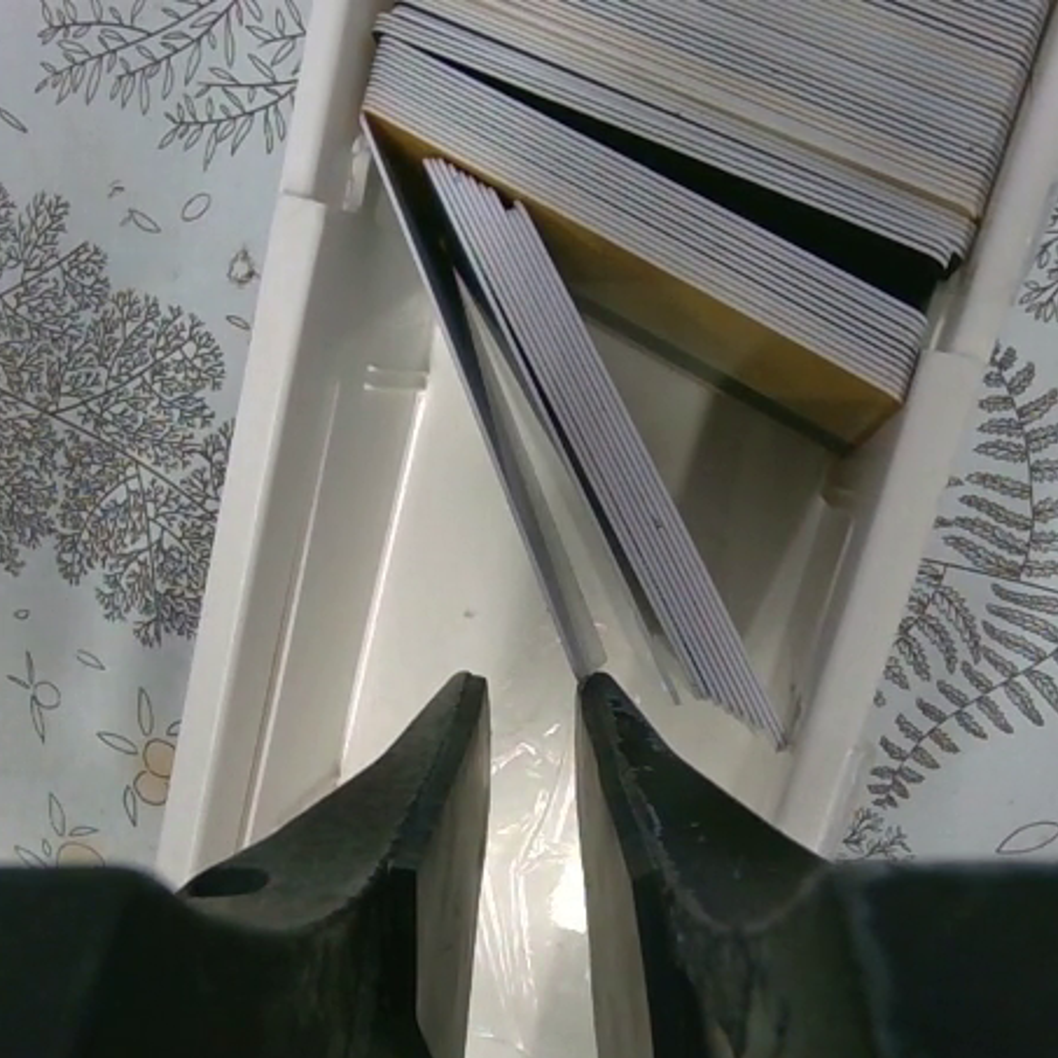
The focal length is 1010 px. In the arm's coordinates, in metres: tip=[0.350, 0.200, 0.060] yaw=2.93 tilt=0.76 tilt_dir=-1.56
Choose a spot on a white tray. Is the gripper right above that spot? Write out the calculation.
White tray: at (370, 596)
Going straight down, the gripper lands at: (590, 624)
Offset right in the image ~ -0.044 m
Offset up in the image ~ 0.006 m
Image right, in the arm's axes = (cos(yaw), sin(yaw)) = (cos(2.93), sin(2.93)) = (-0.978, 0.210)
Image up, in the arm's axes = (-sin(yaw), cos(yaw)) = (-0.210, -0.978)
Move = offset right * image right + offset up * image up = -0.044 * (-0.978, 0.210) + 0.006 * (-0.210, -0.978) = (0.042, -0.015) m
Goal = tip + move = (0.350, 0.200) + (0.042, -0.015) = (0.392, 0.185) m
Distance to move = sqrt(0.042**2 + (-0.015)**2) = 0.045 m
Lined up (within 0.02 m)? 0.045 >= 0.02, so no
